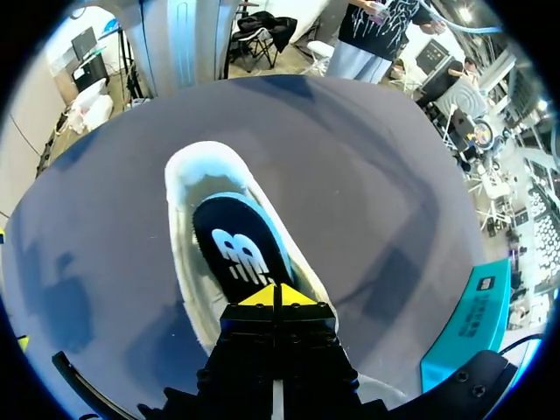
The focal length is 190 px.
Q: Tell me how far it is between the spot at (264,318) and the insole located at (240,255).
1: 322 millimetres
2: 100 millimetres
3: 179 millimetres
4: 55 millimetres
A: 4
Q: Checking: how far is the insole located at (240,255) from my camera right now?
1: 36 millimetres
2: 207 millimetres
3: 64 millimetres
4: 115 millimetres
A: 4
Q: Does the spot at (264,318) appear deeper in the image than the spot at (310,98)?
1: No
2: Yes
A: 1
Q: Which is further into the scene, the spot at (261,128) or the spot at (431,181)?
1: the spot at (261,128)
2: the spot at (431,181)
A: 2
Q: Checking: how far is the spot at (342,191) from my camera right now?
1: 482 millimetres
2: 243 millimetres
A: 2
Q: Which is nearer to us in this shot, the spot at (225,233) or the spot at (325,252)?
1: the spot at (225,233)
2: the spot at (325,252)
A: 1
